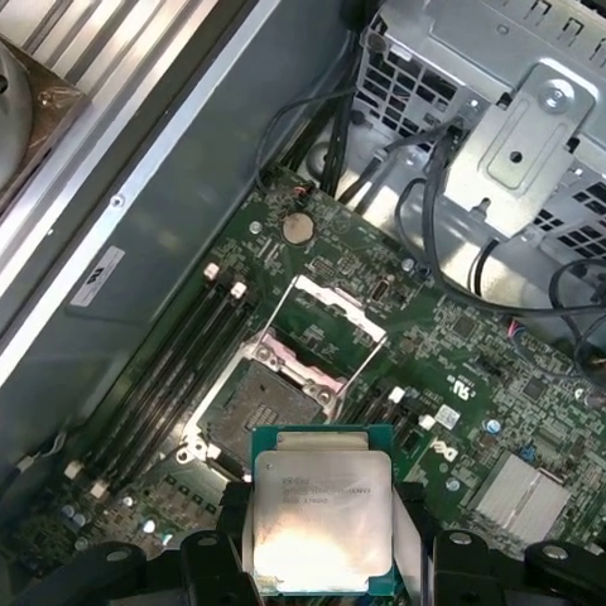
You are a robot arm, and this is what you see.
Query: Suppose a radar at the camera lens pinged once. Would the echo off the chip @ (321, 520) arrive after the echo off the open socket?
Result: No.
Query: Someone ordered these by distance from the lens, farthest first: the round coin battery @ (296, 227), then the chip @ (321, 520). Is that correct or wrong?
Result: Correct.
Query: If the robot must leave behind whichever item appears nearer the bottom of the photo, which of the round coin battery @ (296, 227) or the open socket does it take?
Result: The round coin battery.
